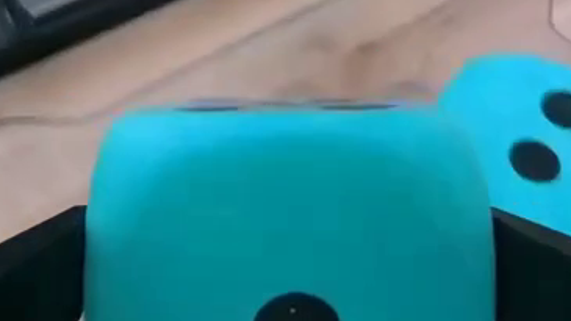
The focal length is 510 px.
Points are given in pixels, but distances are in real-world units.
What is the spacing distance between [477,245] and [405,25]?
10.06 inches

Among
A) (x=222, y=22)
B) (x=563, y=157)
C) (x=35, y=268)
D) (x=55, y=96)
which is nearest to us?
(x=35, y=268)

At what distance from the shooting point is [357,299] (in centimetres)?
8.8

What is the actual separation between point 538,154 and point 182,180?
14.2 centimetres

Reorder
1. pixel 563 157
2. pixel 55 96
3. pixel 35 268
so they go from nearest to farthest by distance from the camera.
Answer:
1. pixel 35 268
2. pixel 563 157
3. pixel 55 96

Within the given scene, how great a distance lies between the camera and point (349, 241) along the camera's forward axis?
0.087 meters

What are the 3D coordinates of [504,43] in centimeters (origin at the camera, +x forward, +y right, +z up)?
(31.8, 13.3, 7.2)

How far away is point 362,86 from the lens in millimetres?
299

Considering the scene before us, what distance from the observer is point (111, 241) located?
0.084 meters

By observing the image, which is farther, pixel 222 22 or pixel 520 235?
pixel 222 22

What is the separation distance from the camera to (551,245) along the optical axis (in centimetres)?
8.8

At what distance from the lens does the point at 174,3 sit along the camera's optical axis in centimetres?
32.8

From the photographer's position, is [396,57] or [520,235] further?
[396,57]

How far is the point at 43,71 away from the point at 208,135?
25.8cm

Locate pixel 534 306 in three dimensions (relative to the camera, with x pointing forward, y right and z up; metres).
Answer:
(0.090, 0.042, -0.025)

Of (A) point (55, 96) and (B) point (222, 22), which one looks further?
(B) point (222, 22)

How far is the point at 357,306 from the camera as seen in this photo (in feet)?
0.289

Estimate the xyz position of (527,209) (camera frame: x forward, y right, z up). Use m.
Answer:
(0.171, 0.078, -0.015)

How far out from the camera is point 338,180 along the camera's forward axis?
0.087m

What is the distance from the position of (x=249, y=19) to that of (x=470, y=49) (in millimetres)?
137

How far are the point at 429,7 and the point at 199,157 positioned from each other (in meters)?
0.285

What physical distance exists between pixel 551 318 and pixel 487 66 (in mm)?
137

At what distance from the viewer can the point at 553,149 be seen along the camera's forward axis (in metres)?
0.182
